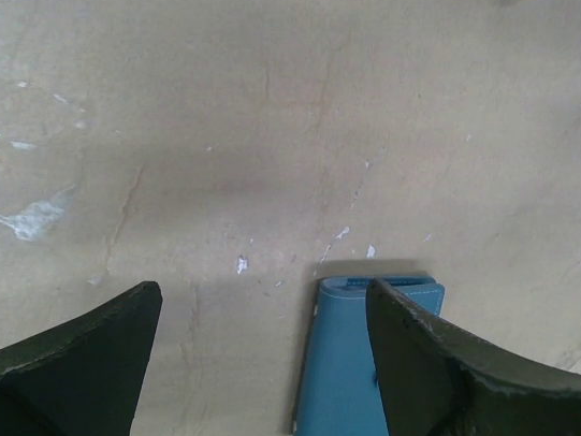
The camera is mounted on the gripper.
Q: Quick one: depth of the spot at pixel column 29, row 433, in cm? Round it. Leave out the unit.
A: 7
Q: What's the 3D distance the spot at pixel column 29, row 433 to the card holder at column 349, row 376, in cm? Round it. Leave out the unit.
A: 18
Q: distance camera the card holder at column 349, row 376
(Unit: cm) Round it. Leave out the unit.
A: 22
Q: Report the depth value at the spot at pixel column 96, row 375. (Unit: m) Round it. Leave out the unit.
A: 0.09
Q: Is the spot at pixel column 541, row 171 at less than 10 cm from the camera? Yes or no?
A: no
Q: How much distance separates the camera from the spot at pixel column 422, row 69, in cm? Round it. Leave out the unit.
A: 20
